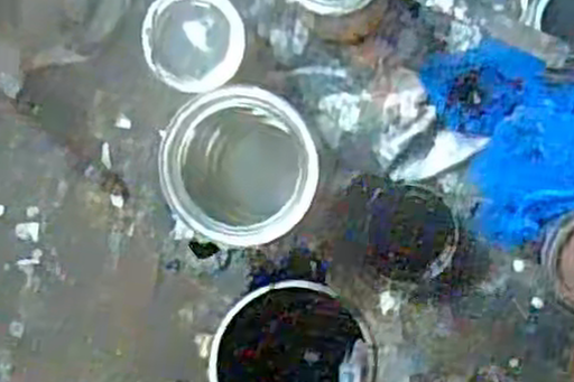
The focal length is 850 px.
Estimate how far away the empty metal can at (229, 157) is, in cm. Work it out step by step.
Opposite edges: (238, 85), (238, 250)
Real size: about 12.4 cm
Size in pixels = 250 - 85 = 165 px
Distance = focal length * real size / size in pixels = 850 * 12.4 / 165 = 63.9 cm
